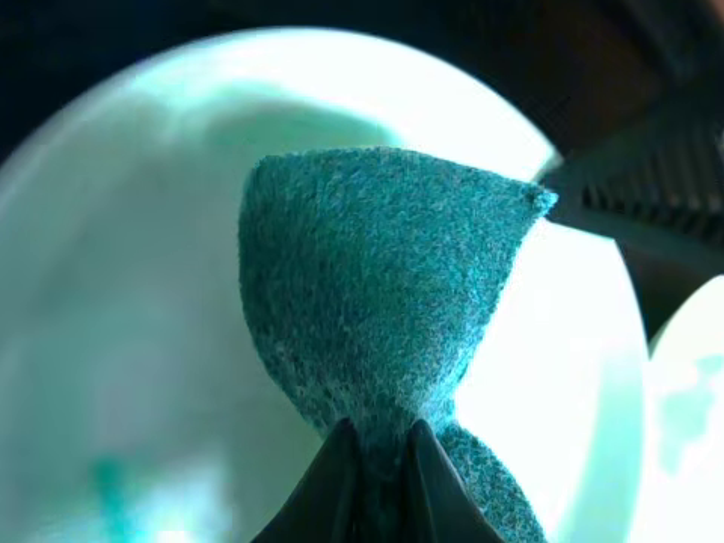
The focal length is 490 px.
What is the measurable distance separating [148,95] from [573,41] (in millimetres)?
168

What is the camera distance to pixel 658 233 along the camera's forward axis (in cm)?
13.4

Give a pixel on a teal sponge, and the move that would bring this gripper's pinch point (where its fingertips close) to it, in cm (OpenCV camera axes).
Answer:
(376, 279), offset (0.0, -3.2, -0.4)

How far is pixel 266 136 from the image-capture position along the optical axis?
14.2cm

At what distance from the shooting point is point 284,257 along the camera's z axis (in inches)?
3.84

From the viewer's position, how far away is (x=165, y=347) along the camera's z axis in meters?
0.122

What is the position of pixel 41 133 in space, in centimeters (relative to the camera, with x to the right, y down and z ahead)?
(-7.5, -3.2, 11.7)

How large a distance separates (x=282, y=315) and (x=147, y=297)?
45 millimetres

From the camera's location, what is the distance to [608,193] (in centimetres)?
14.2

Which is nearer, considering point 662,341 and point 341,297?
point 341,297

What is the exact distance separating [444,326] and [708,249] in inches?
3.32

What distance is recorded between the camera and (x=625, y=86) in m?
0.207

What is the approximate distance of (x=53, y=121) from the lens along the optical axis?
11.9 cm

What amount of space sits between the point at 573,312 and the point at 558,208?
40mm

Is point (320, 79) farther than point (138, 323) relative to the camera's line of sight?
Yes

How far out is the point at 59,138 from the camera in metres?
0.117

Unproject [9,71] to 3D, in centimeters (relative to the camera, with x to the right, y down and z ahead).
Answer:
(-8.4, -4.8, 11.9)

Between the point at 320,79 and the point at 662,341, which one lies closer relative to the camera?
the point at 320,79
